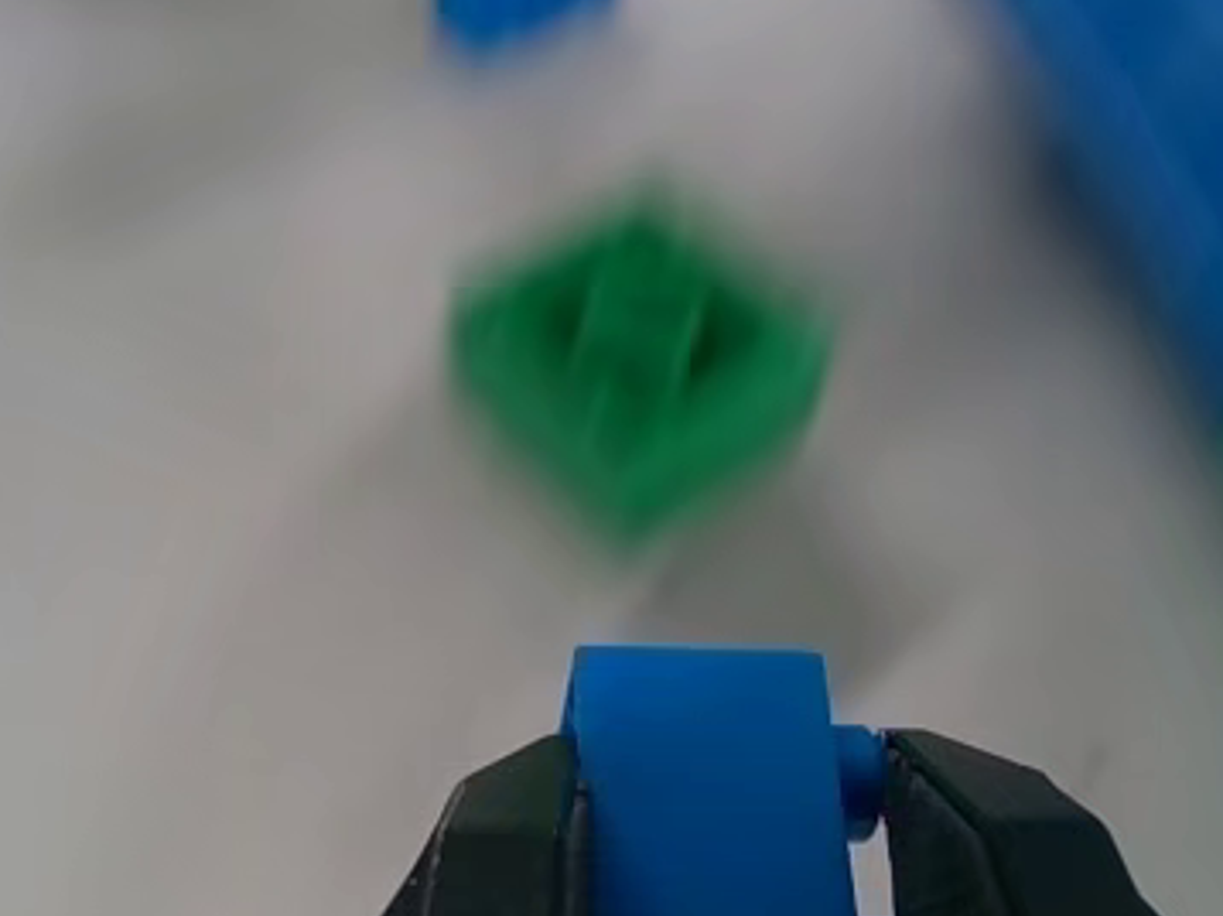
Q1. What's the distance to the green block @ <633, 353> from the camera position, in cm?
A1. 15.5cm.

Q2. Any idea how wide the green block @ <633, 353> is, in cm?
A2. 3.6cm.

